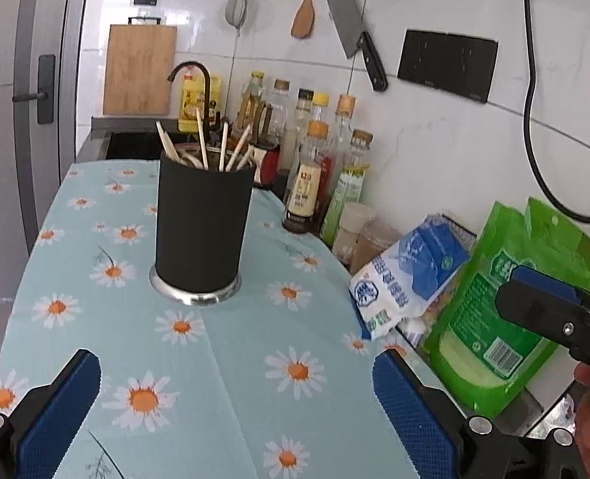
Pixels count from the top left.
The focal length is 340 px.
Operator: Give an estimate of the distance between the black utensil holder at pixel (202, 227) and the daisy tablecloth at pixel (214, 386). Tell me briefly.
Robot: Somewhere around 16.5 cm.
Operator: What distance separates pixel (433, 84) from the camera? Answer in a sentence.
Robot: It's about 43.5 cm away.
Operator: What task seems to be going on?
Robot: A gripper seems to be approaching a black container of sticks or utensils on a kitchen counter, perhaps to handle it or its contents.
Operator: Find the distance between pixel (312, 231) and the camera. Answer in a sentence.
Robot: It's roughly 63.2 cm from the lens.
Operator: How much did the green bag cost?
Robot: I can't tell the green bag's price from the photo.
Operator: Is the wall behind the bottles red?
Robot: No, the wall is white.
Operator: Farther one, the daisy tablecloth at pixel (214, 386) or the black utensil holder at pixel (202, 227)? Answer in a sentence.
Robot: My answer is the black utensil holder.
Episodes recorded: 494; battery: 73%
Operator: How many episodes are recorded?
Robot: 494 episodes have been recorded.
